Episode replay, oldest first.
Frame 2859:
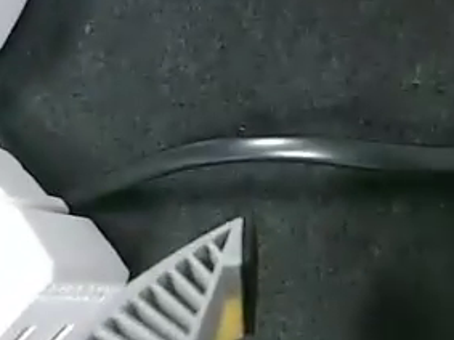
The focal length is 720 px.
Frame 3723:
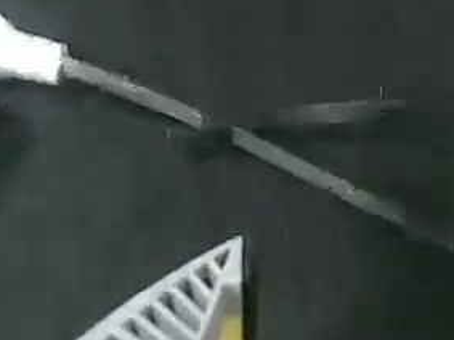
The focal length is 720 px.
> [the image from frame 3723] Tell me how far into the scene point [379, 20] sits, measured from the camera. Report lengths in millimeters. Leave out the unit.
236
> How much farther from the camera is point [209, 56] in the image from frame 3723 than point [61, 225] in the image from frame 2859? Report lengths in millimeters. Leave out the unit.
76
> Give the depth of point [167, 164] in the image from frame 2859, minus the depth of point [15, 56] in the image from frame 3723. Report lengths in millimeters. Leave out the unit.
-66
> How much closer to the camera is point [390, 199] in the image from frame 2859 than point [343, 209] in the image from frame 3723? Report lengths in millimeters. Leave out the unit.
69
